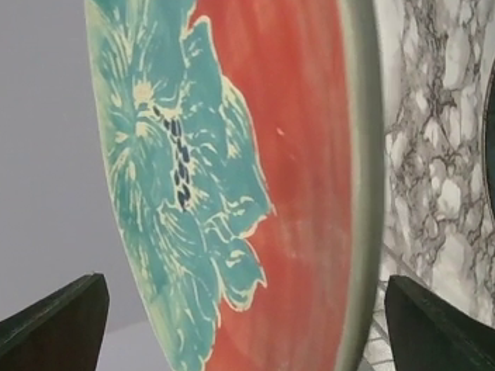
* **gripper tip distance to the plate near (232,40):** 6.7 cm.
